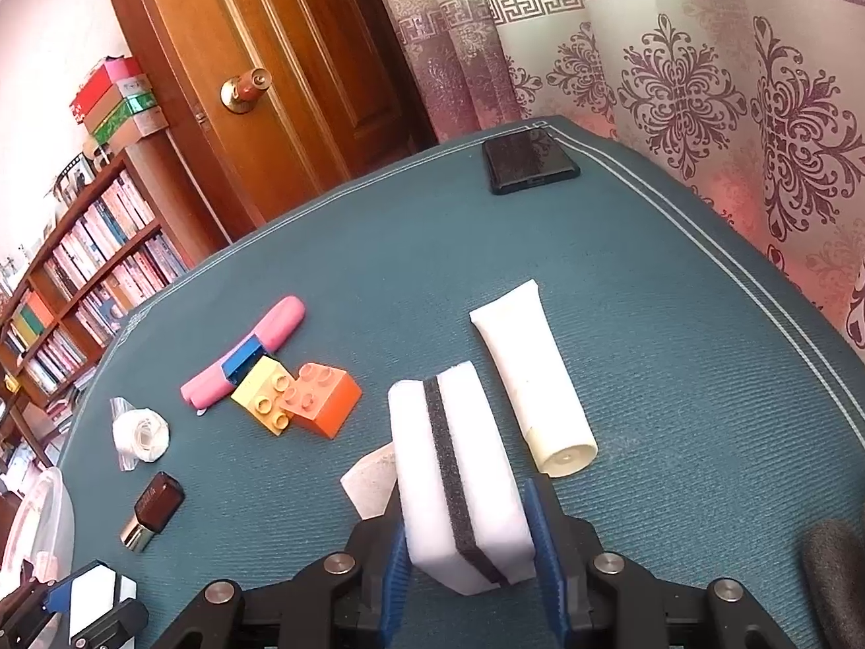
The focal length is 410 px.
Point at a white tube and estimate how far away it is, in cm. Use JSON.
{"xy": [532, 378], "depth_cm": 15.5}
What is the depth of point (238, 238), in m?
1.19
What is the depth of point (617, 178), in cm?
28.4
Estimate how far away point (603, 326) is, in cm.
19.0
